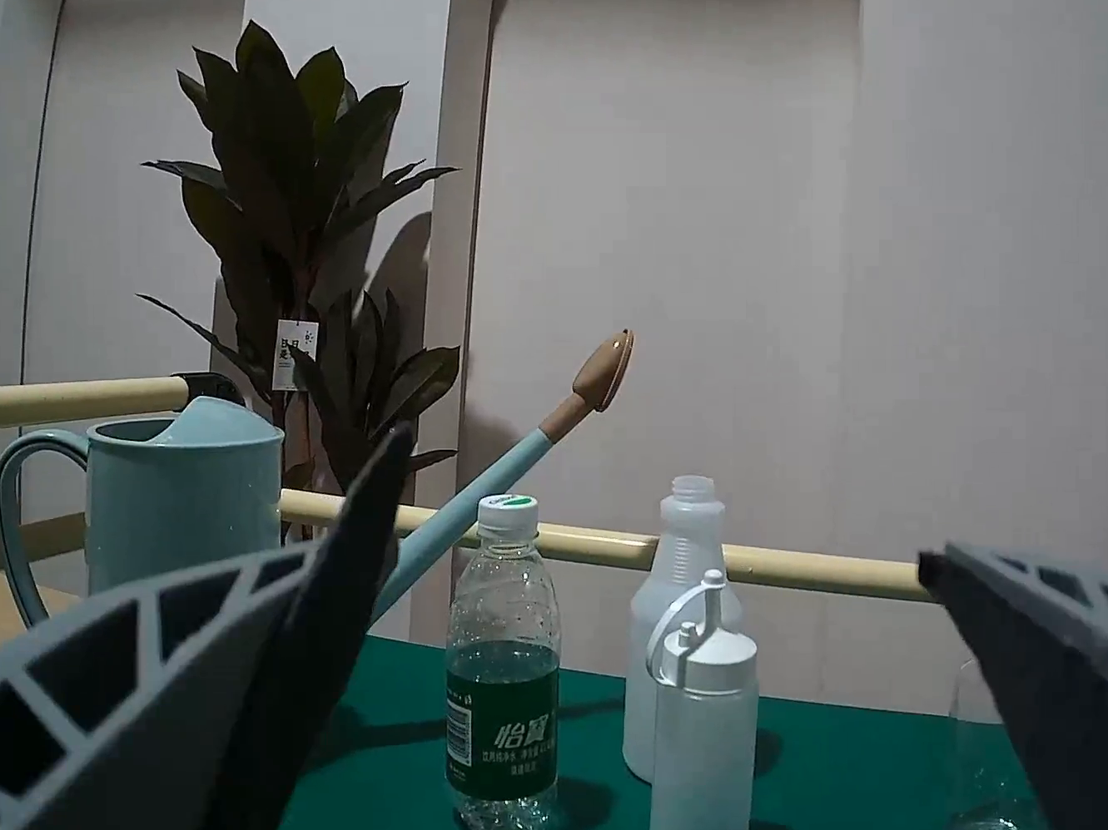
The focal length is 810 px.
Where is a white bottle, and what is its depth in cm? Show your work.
Position in the image: (705, 689)
Edge pixels: (655, 732), (755, 729)
Apparent span = √((755 - 655)² + (732 - 729)²) = 100 px
Actual span ≈ 4.9 cm
Depth = focal length · actual span / apparent span = 810 · 4.9 / 100 = 39.7 cm
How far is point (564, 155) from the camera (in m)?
1.720
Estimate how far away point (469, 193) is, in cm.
171.3
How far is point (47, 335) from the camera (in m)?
1.934
